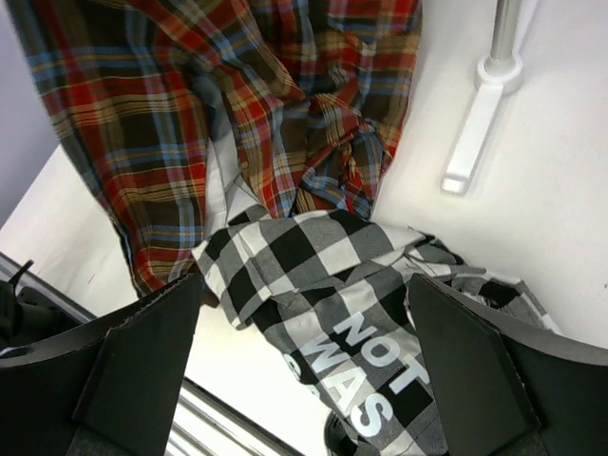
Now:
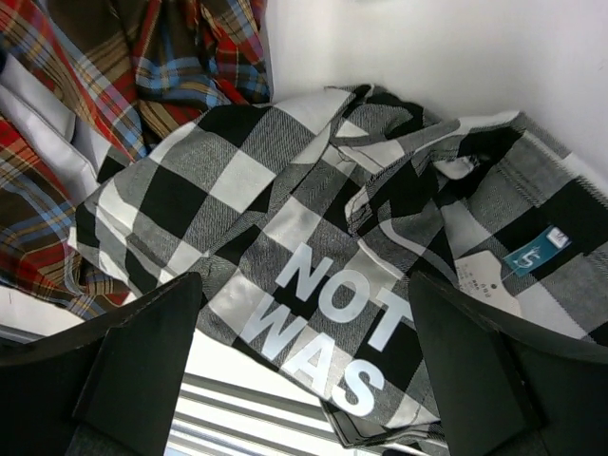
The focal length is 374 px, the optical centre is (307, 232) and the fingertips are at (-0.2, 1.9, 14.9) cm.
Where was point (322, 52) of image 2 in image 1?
[408, 210]
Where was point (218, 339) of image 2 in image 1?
[279, 347]
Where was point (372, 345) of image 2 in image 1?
[391, 388]
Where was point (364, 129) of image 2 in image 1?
[425, 258]
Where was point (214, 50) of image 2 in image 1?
[346, 182]
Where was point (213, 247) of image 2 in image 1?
[303, 288]
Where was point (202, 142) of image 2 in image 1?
[329, 223]
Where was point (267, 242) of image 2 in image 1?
[338, 300]
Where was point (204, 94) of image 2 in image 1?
[338, 200]
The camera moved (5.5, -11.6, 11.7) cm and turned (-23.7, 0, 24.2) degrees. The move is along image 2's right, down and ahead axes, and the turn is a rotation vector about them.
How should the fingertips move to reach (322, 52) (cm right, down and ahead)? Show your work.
In image 1: (408, 210)
Lens distortion: small
Corrected for the turn = (408, 210) rotated by (23.7, 0, -24.2) degrees = (366, -3)
Shift in y = -3 - 52 = -55 px
Pixels from centre = -3 - 232 = -235 px
Depth = (focal length · move down - pixels from centre · move ahead) / shift = (374 · (-11.6) - (-235) · 11.7) / (-55) = (-4338.4 - (-2749.5)) / (-55) = -1588.9 / (-55) = 28.9 cm
Right of the camera = (x - centre x) · depth / focal length = (322 - 307) · 28.9 / 374 = 1.2 cm
Down from the camera = (y - centre y) · depth / focal length = (52 - 232) · 28.9 / 374 = -13.9 cm
Offset = (right, down, depth) - fingertips = (1.2, -13.9, 28.9) - (-0.2, 1.9, 14.9) = (1.4, -15.8, 14.0) cm
Between the fingers? no
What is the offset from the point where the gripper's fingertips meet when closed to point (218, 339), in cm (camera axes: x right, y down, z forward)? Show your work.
In image 1: (279, 347)
Lens distortion: small
Corrected for the turn = (279, 347) rotated by (23.7, 0, -24.2) degrees = (296, 194)
Shift in y = 194 - 339 = -145 px
Pixels from centre = 194 - 232 = -38 px
Depth = (focal length · move down - pixels from centre · move ahead) / shift = (374 · (-11.6) - (-38) · 11.7) / (-145) = (-4338.4 - (-444.6)) / (-145) = -3893.8 / (-145) = 26.9 cm
Right of the camera = (x - centre x) · depth / focal length = (218 - 307) · 26.9 / 374 = -6.4 cm
Down from the camera = (y - centre y) · depth / focal length = (339 - 232) · 26.9 / 374 = 7.7 cm
Offset = (right, down, depth) - fingertips = (-6.4, 7.7, 26.9) - (-0.2, 1.9, 14.9) = (-6.2, 5.8, 12.0) cm
Between the fingers? no
